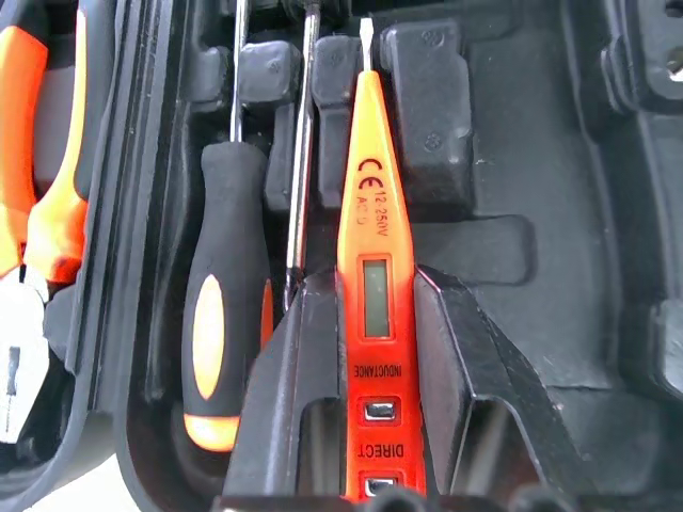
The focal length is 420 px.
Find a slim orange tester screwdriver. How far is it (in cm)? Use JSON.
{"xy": [376, 261], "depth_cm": 9.2}
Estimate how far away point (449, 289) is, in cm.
8.0
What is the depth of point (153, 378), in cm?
11.2
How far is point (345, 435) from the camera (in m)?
0.063
